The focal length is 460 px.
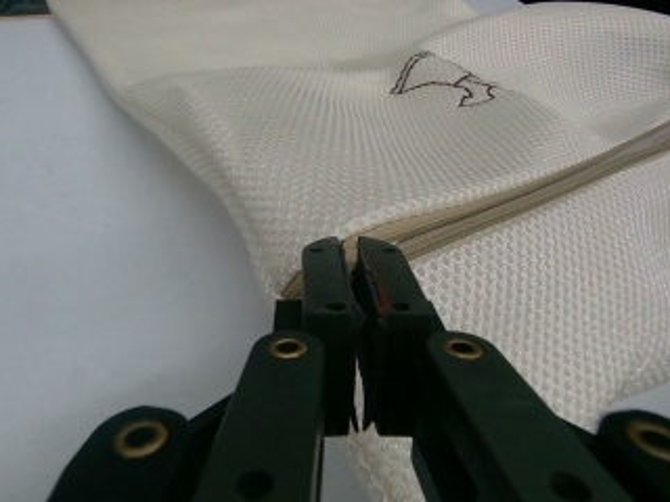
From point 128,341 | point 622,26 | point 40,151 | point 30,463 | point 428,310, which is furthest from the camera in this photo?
point 622,26

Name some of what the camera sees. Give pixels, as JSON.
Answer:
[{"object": "mesh", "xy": [488, 157]}]

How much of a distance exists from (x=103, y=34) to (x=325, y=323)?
0.347 m

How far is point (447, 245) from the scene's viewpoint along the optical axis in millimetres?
178

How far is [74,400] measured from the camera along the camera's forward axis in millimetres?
160

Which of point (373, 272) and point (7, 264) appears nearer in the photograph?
point (373, 272)

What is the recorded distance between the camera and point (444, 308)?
0.167 metres

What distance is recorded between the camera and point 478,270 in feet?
0.582

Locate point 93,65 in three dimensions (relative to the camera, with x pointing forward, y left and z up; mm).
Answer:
(298, 165, 127)

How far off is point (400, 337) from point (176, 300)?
145mm

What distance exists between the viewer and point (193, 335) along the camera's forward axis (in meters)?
0.189

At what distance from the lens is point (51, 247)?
20.0 centimetres

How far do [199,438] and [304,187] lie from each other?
0.431 ft

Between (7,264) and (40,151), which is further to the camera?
(40,151)

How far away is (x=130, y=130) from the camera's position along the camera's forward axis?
26.6 centimetres

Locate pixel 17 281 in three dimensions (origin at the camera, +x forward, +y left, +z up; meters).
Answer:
(0.186, 0.137, -0.013)

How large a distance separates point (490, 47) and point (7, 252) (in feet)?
1.103

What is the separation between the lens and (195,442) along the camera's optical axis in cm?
5.9
